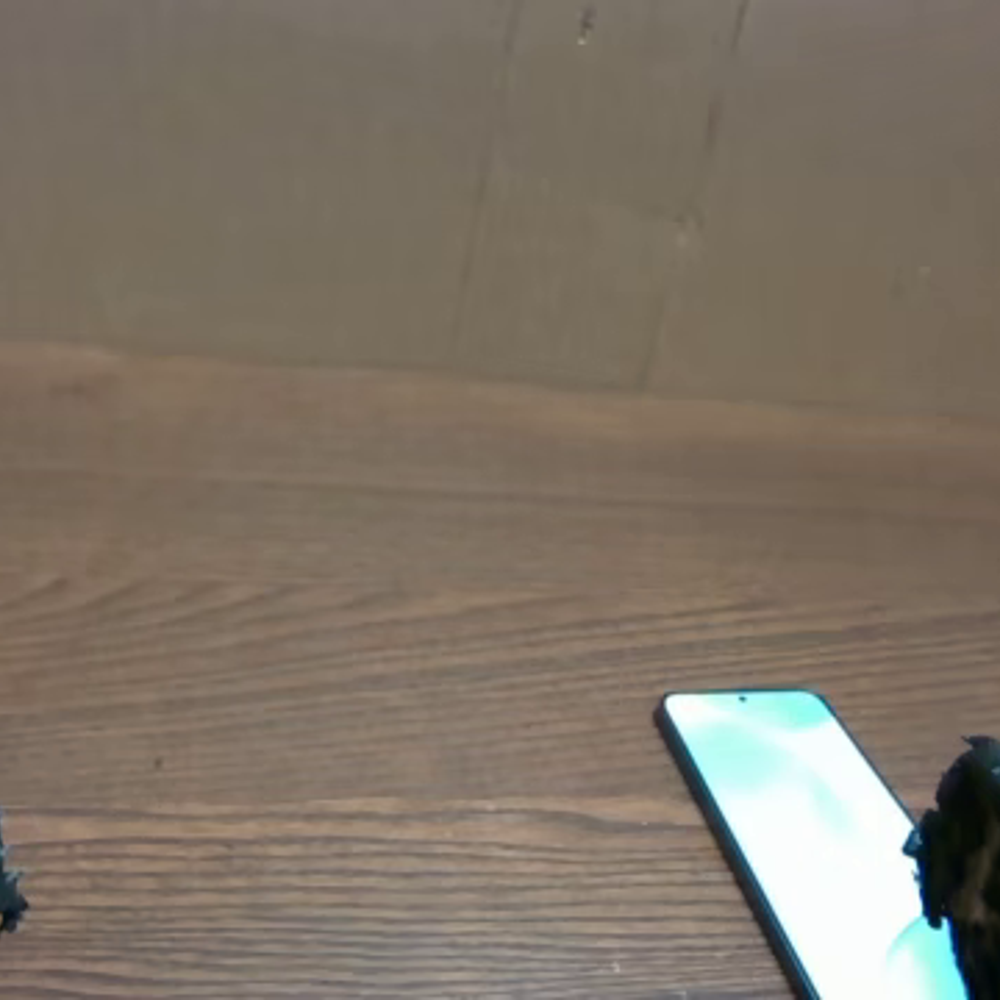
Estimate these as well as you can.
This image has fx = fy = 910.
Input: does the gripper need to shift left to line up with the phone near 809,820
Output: No.
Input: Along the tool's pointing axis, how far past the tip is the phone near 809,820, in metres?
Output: 0.167 metres.
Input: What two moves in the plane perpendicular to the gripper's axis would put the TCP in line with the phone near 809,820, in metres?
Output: 0.131 metres to the right; 0.170 metres down.
